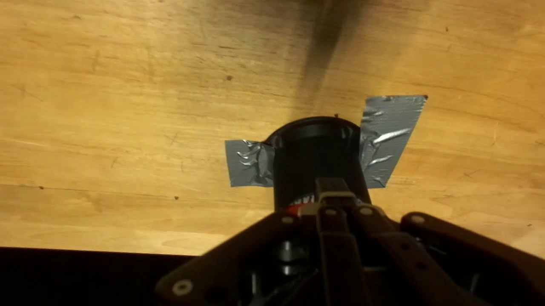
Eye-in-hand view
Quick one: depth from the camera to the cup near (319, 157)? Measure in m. I'd estimate 0.247 m.
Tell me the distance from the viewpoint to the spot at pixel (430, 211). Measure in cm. 38.9 cm or so.
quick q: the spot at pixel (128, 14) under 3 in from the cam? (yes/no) No
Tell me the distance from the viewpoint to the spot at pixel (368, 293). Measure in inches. 3.0 in, roughly.
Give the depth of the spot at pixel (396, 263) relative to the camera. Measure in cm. 9.0 cm from the camera.
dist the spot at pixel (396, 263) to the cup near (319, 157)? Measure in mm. It's about 160 mm.
